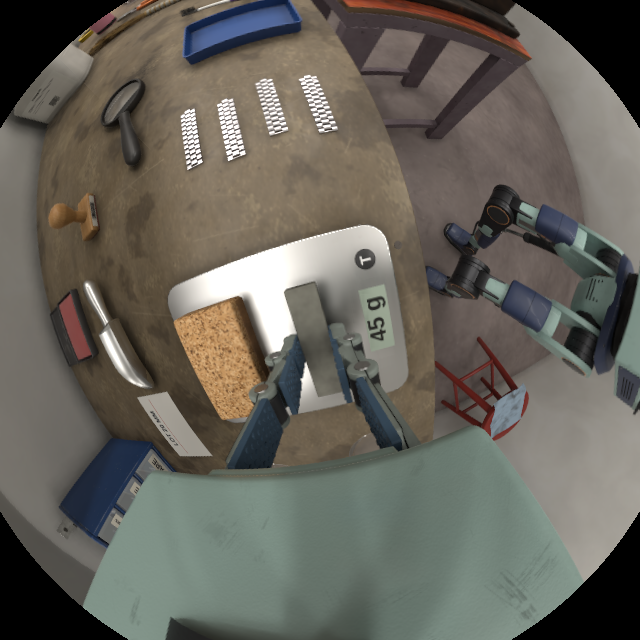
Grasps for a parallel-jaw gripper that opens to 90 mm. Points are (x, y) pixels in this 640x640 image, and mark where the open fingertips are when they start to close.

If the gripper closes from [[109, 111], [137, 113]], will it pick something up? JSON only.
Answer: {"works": false, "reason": "finger_hits_object"}

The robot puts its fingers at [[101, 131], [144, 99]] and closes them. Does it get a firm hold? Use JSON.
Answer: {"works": true}

